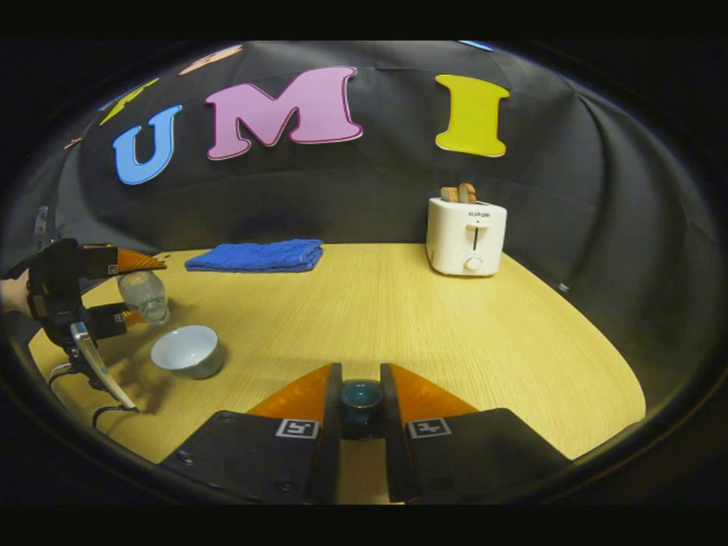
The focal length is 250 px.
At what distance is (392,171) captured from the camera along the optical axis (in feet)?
1.67

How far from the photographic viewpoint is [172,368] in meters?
0.17

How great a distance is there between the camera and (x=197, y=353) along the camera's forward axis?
20.5cm

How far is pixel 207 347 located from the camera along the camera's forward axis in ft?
0.69

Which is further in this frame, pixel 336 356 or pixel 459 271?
pixel 459 271

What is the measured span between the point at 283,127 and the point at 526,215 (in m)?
0.65

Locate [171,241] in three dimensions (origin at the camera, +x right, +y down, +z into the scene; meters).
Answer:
(-0.629, -0.123, 0.606)

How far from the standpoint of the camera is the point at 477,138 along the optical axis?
0.43 meters

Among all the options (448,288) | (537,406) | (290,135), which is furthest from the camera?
(290,135)

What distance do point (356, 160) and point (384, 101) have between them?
17.2 cm

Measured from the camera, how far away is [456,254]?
0.42m

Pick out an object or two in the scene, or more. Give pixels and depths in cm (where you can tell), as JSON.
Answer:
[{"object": "bottle", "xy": [145, 296]}, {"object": "table", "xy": [418, 326], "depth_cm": 29.9}, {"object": "small teal teacup lid", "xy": [361, 396], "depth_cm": 10.9}, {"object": "folded blue towel", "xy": [255, 255], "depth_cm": 53.1}, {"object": "white toaster", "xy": [466, 235], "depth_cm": 39.2}, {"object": "cable", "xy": [101, 409]}]

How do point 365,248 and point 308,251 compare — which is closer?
point 308,251

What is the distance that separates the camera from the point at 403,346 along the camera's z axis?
263 millimetres

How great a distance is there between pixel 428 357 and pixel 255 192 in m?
0.56

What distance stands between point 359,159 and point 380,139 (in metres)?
0.07

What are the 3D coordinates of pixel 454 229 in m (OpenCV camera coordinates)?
(0.157, -0.086, 0.394)

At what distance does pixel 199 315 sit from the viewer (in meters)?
0.32
